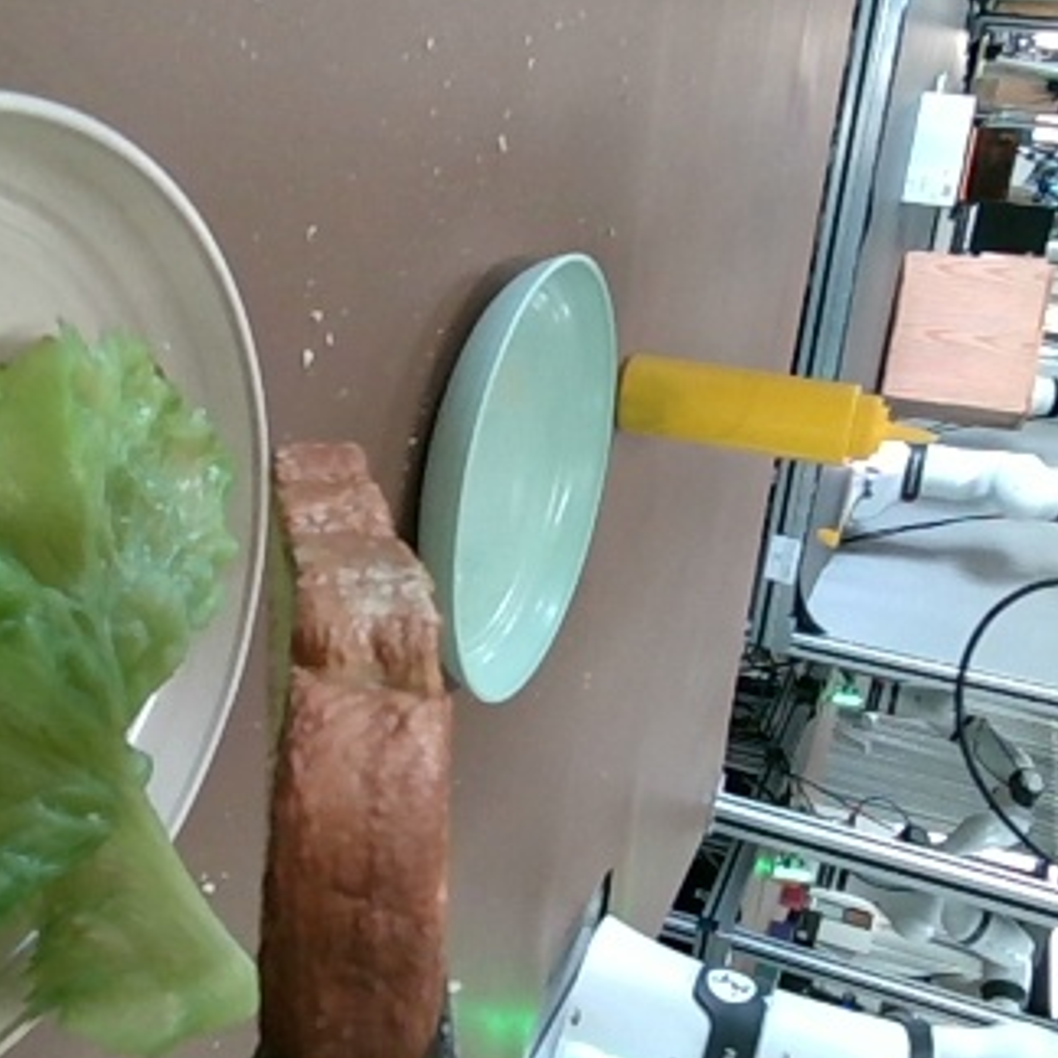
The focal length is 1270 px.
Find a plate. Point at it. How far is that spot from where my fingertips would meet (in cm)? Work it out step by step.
Where the fingertips would meet: pixel (366, 1024), depth ≈ 16.4 cm
Plate: pixel (517, 452), depth ≈ 57.7 cm
Ahead = object depth - fingertip depth = 57.7 - 16.4 = 41.3 cm
Right of the fingertips ≈ 4.3 cm
Down from the fingertips ≈ -10.5 cm
Total distance = √(ahead² + right² + down²) = √(41.3² + 4.3² + (-10.5)²) = 42.8 cm
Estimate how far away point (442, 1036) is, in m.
0.137
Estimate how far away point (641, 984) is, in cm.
96.1
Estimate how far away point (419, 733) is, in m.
0.133
